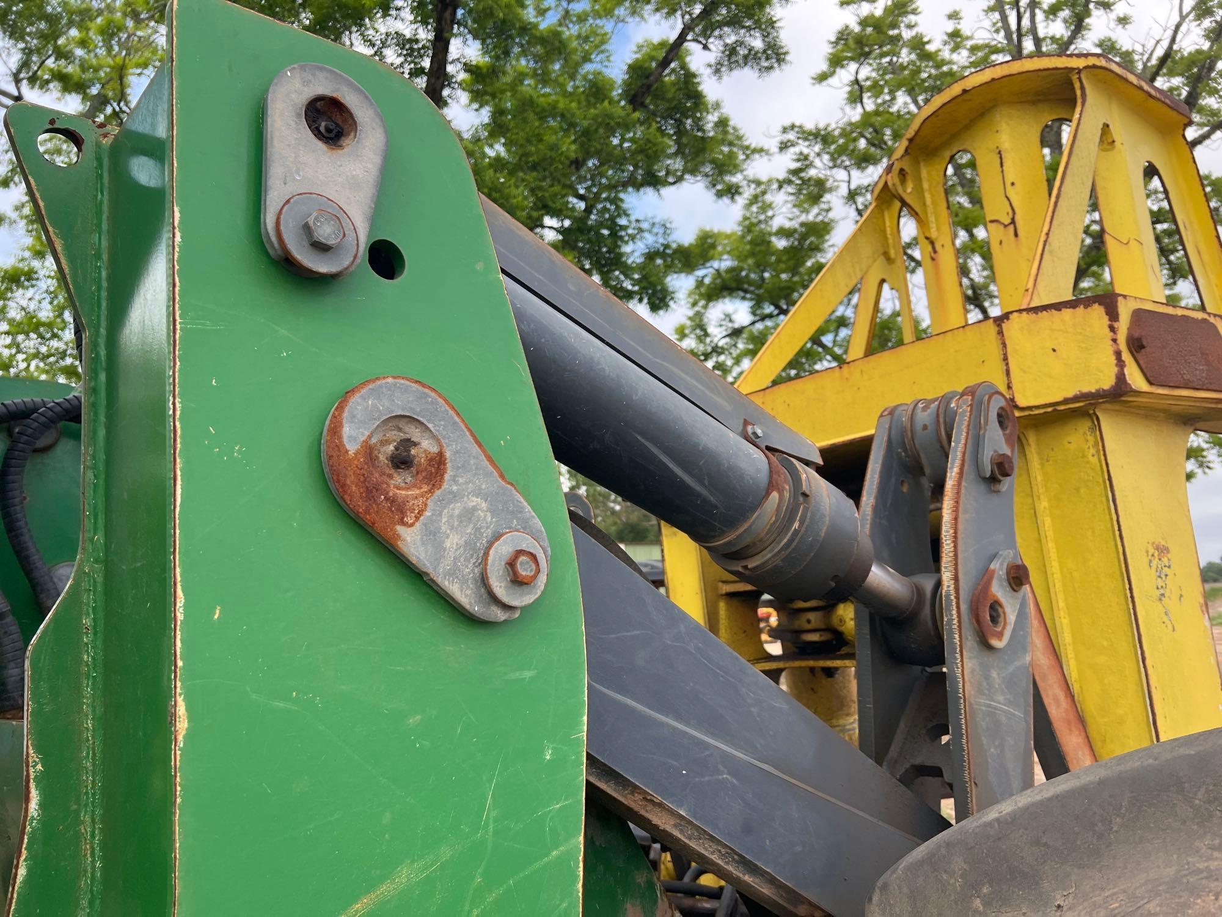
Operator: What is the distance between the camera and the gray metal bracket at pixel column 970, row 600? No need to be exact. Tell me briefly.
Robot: 1.7 m, roughly.
